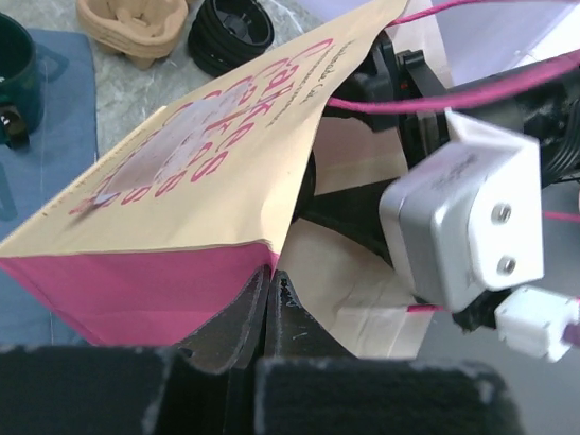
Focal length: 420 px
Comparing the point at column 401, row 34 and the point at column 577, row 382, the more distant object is the point at column 577, row 382.
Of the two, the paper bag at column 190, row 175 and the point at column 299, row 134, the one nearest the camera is the point at column 299, row 134.
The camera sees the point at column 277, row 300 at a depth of 11.0 cm.
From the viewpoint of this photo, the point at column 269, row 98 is 20.1 cm away.
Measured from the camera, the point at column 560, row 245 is 64.3 cm away.
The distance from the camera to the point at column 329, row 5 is 69.4 cm.
